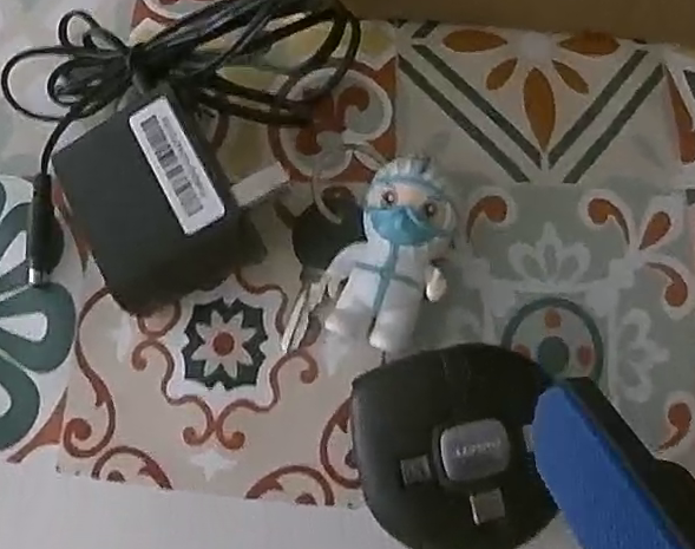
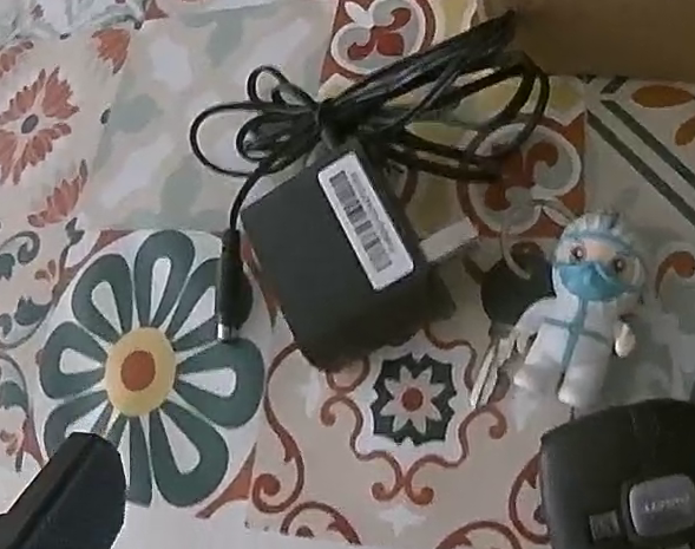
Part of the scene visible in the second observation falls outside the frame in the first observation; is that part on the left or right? Left
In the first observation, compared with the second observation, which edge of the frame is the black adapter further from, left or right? Right
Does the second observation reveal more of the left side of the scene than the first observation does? Yes
